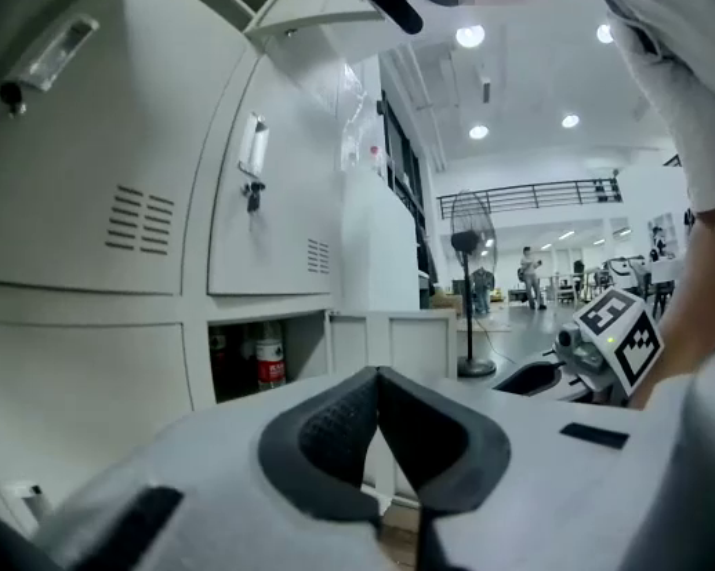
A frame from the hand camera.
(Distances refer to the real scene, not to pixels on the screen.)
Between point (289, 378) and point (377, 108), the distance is 2.711 metres.
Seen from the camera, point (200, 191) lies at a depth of 0.209 metres.
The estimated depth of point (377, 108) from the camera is 1.909 metres.
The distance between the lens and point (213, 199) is 0.224 metres.
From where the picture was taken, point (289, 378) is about 0.554 metres away.
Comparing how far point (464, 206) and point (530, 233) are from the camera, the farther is point (530, 233).
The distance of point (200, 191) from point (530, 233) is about 7.441 metres.
